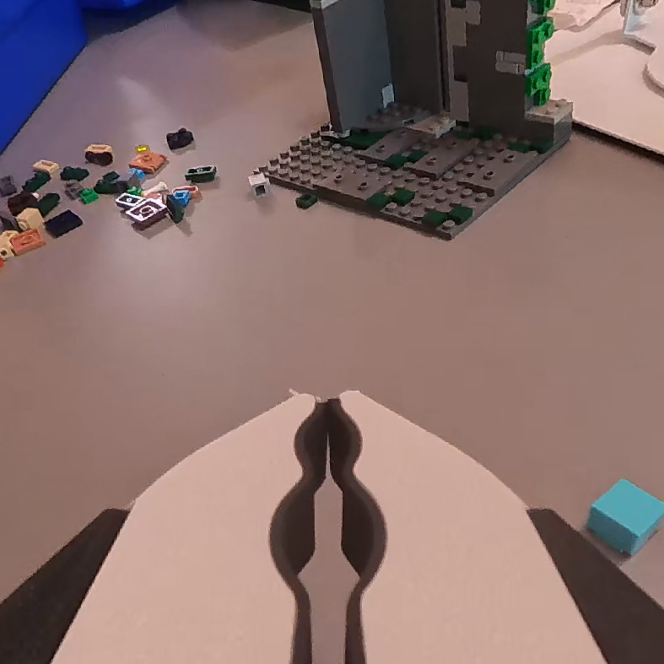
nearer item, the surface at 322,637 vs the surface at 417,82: the surface at 322,637
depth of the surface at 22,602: 0.08 meters
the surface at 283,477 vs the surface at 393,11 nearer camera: the surface at 283,477
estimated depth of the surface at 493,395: 0.23 meters
